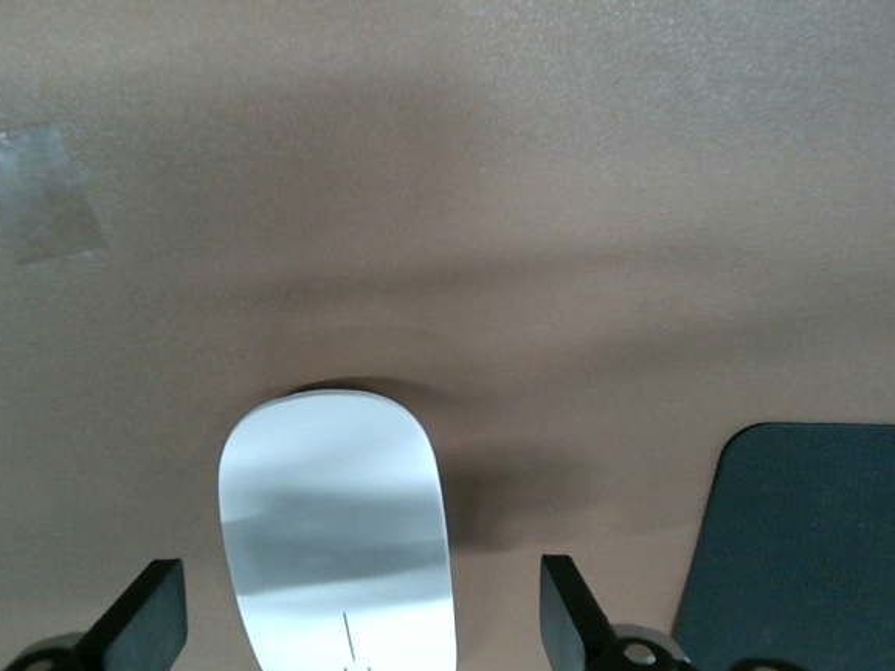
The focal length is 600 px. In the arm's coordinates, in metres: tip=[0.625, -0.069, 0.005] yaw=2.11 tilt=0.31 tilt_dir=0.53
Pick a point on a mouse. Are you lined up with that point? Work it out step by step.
Mouse: at (331, 493)
Where the gripper would land: (365, 568)
Gap right in the picture ≈ -0.008 m
Gap up in the picture ≈ 0.022 m
Picture right, in the arm's axes = (cos(yaw), sin(yaw)) = (cos(2.11), sin(2.11)) = (-0.513, 0.858)
Picture up, in the arm's axes = (-sin(yaw), cos(yaw)) = (-0.858, -0.513)
Move = gap right × picture right + gap up × picture up = -0.008 × (-0.513, 0.858) + 0.022 × (-0.858, -0.513) = (-0.015, -0.018) m
Goal = tip + move = (0.625, -0.069) + (-0.015, -0.018) = (0.610, -0.087) m
Distance to move = √((-0.015)² + (-0.018)²) = 0.023 m
Lined up (within 0.02 m)? 0.023 ≥ 0.02, so no
